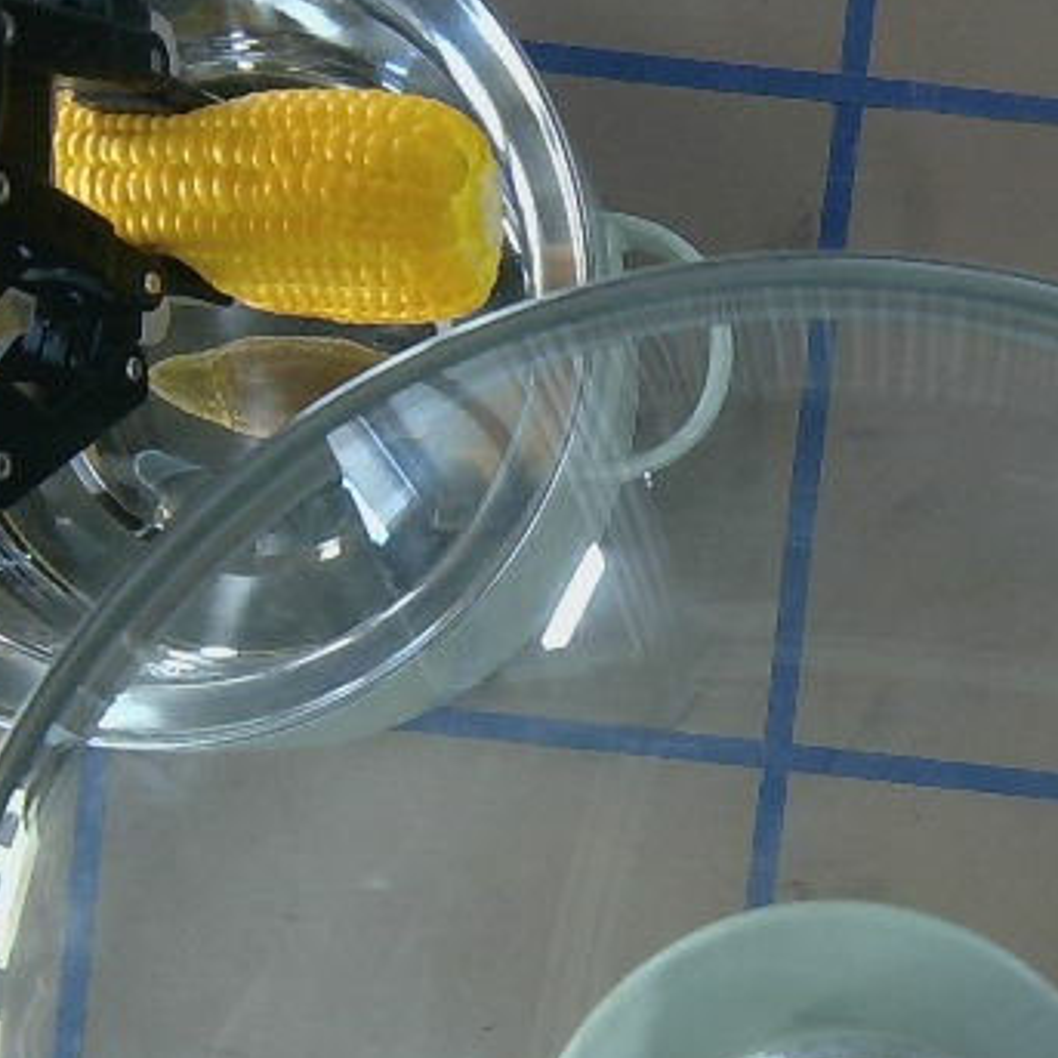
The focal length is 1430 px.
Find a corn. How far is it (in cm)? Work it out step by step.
Position in the image: (337, 205)
Opposite edges: (276, 90), (276, 309)
Size in pixels = 309 − 90 = 219 px
Physical size ≈ 4.8 cm
Depth = focal length × physical size / size in pixels = 1430 × 4.8 / 219 = 31.3 cm
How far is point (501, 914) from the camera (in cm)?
45.4
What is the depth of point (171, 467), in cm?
47.2
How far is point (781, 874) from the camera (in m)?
0.506
